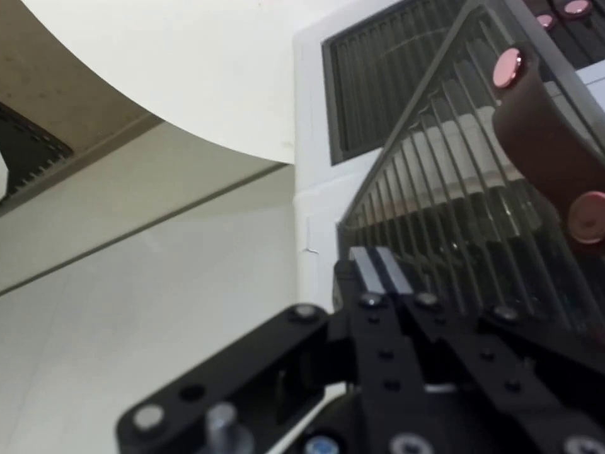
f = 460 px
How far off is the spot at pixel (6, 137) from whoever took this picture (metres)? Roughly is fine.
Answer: The picture puts the spot at pixel (6, 137) at a depth of 1.6 m.
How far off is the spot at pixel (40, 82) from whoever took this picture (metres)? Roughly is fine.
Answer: The picture puts the spot at pixel (40, 82) at a depth of 1.5 m.
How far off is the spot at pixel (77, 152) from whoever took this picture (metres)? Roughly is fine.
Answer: The picture puts the spot at pixel (77, 152) at a depth of 1.7 m.
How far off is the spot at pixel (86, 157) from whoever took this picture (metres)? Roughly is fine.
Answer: The picture puts the spot at pixel (86, 157) at a depth of 1.7 m.
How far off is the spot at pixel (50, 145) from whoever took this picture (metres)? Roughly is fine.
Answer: The picture puts the spot at pixel (50, 145) at a depth of 1.7 m.
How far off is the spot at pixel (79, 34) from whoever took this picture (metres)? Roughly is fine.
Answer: The picture puts the spot at pixel (79, 34) at a depth of 0.6 m.
